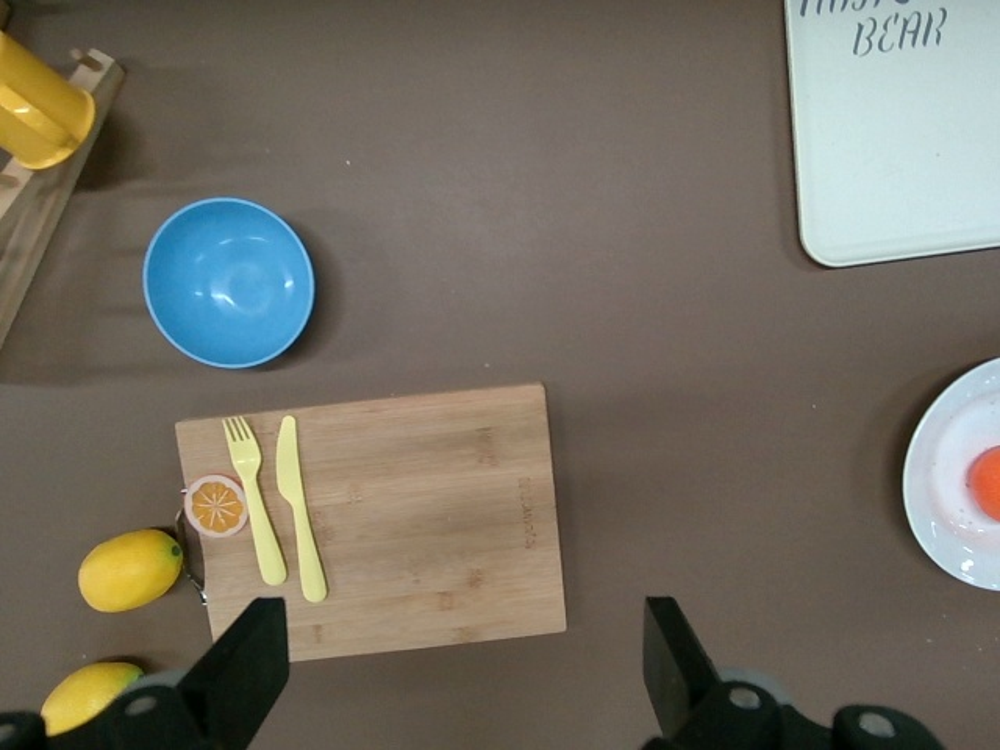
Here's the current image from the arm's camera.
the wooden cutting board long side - 34.1 cm
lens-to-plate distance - 57.0 cm
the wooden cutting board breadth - 23.8 cm
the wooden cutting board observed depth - 54.9 cm
